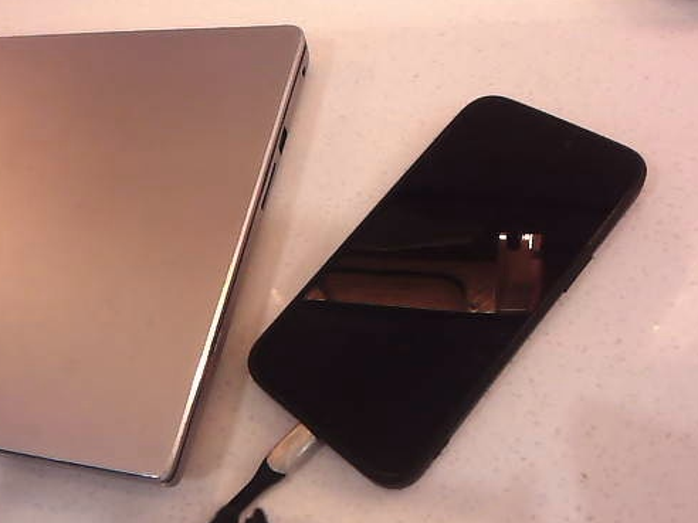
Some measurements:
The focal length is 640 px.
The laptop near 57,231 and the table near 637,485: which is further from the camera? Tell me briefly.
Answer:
Probably the laptop.
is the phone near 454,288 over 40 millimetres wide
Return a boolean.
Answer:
true
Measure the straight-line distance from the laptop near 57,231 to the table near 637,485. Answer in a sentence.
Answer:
They're about 249 millimetres apart.
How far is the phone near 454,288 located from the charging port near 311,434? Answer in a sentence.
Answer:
That's roughly 77 millimetres.
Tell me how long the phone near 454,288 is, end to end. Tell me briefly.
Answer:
Somewhere around 163 millimetres.
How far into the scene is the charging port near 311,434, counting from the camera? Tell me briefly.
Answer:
Looks like 232 millimetres.
